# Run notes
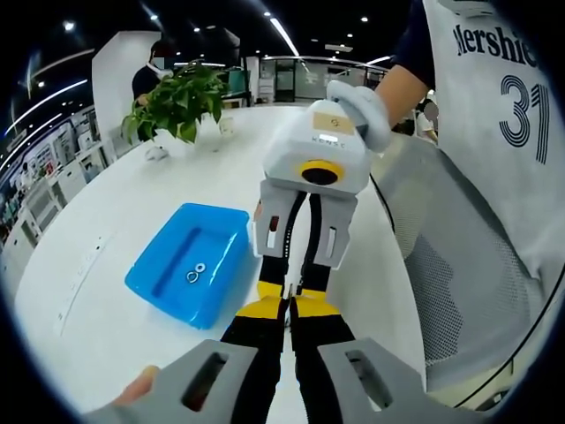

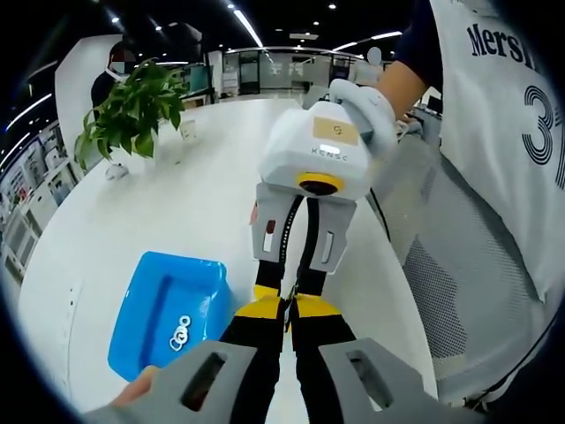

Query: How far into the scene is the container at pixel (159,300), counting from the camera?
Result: Somewhere near 186 mm.
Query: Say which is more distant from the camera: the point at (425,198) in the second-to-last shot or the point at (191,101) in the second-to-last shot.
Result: The point at (191,101) in the second-to-last shot, I'd say.
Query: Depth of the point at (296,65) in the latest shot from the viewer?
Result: Somewhere near 4475 mm.
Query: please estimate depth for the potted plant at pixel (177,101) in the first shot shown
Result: It's roughly 383 mm from the lens.
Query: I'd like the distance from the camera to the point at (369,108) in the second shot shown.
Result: Roughly 95 mm from the viewpoint.
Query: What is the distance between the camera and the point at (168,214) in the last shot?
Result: Its depth is about 316 mm.
